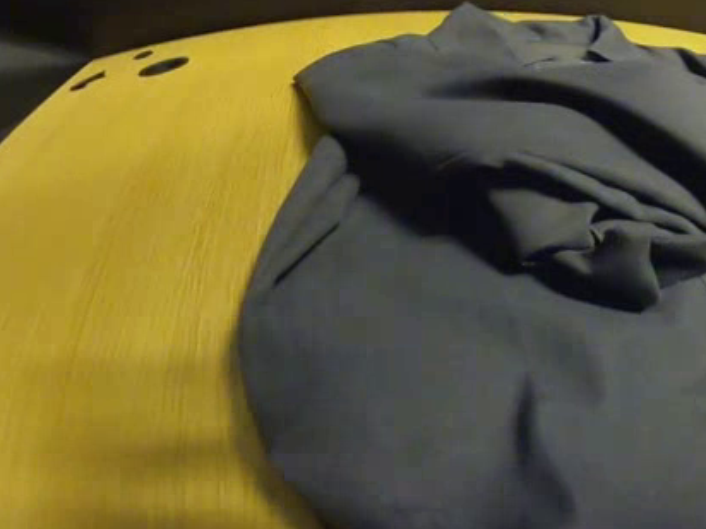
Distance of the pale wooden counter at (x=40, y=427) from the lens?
187 millimetres
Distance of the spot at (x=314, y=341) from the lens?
198 millimetres
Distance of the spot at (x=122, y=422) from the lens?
185 millimetres
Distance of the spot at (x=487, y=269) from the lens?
220 millimetres
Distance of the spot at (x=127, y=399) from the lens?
194 millimetres
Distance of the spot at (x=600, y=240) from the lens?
203 millimetres
